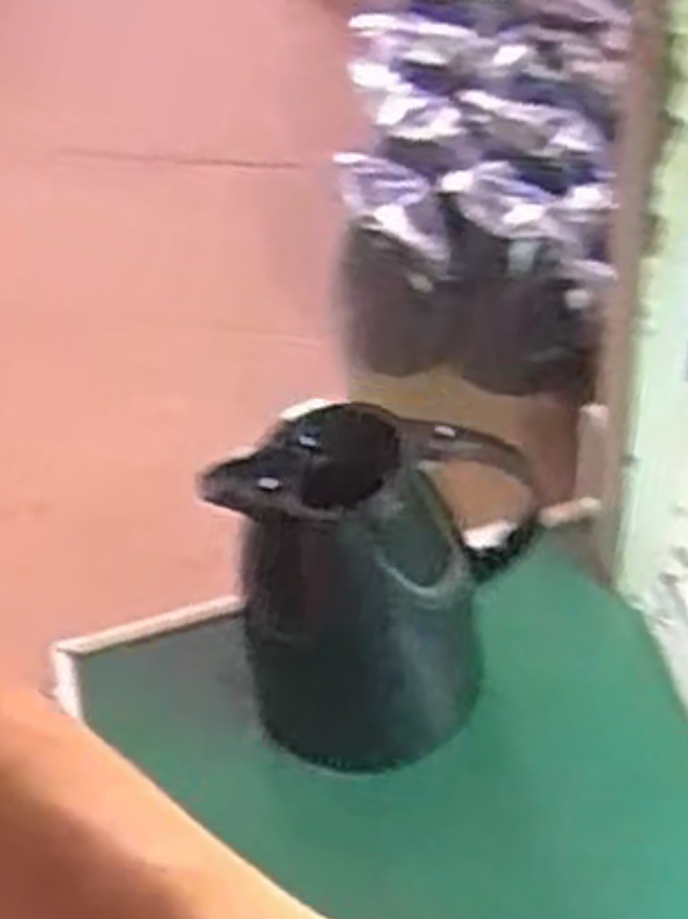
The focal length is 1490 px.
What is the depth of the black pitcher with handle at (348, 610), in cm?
78.7
